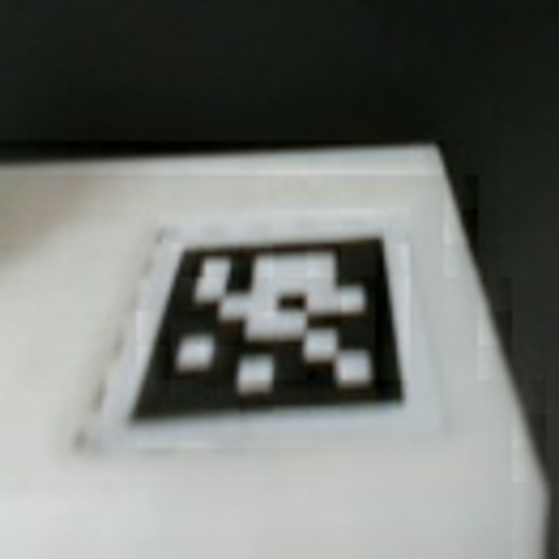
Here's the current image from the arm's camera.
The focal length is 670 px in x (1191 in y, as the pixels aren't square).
- Quick one: depth of the spot at [416, 53] (cm)?
= 8.7
- Give me the range from the camera to the spot at [172, 164]. Measure in cm.
= 8.9
- How far apart are the spot at [437, 10] and the spot at [96, 49] in real space, point to point (cm)?
= 4.4
- Has the spot at [539, 454] got more than 17 cm of space between it and the camera? Return a boolean.
= false
- How far into the scene is the spot at [437, 10], counting from the camera (cm)?
= 8.5
- distance the spot at [172, 164] and the spot at [61, 10]
Measure in cm.
= 1.7
- please estimate depth for the spot at [130, 70]
Measure in cm.
= 8.8
